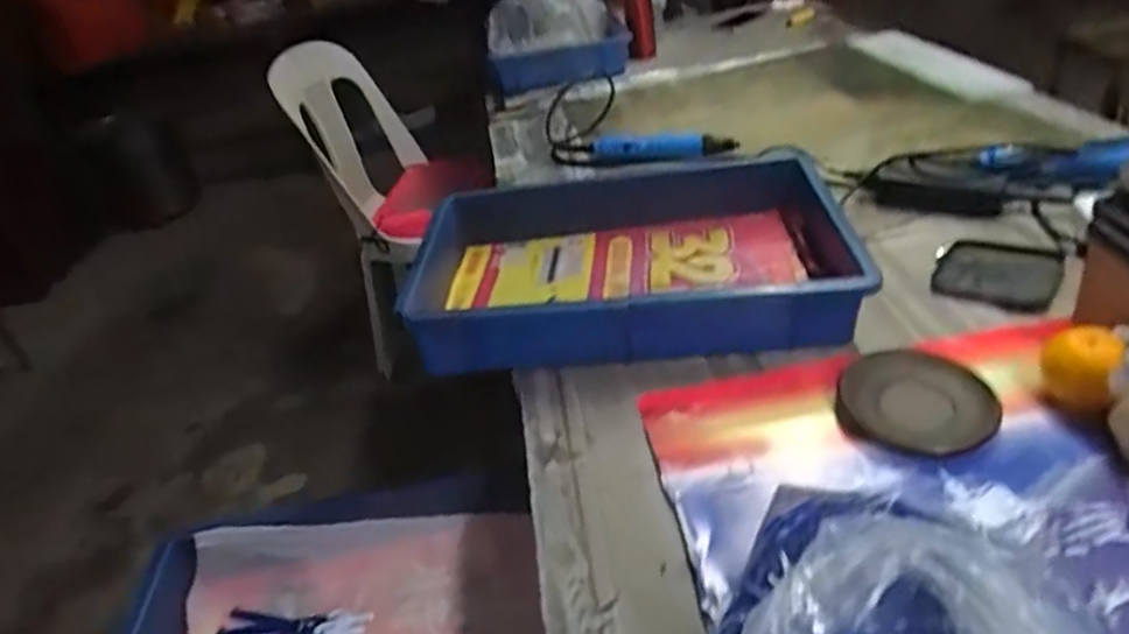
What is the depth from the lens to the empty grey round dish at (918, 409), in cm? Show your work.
Edge pixels: (836, 381), (1000, 427)
Actual span across the line of sight: about 13.3 cm
Apparent span = sqrt((1000 - 836)^2 + (427 - 381)^2) = 170 px
Focal length: about 750 px
Distance from the camera = focal length * actual span / apparent span = 750 * 13.3 / 170 = 58.7 cm
